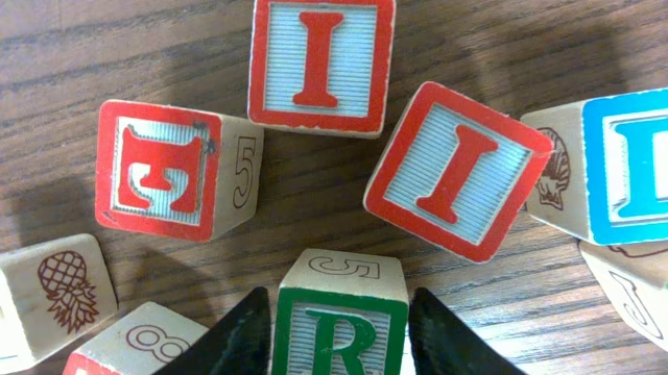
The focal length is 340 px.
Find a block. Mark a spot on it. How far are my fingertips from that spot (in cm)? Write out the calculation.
Where the fingertips would meet: pixel (333, 307), depth ≈ 9.5 cm
Block: pixel (180, 154), depth ≈ 7.6 cm
Forward = object depth - fingertip depth = 7.6 - 9.5 = -1.9 cm
Right of the fingertips ≈ -3.4 cm
Down from the fingertips ≈ -4.1 cm
Total distance = sqrt(forward^2 + right^2 + down^2) = sqrt((-1.9)^2 + (-3.4)^2 + (-4.1)^2) = 5.7 cm
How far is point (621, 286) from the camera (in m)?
0.09
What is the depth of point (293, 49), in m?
0.07
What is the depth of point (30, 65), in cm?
11.1
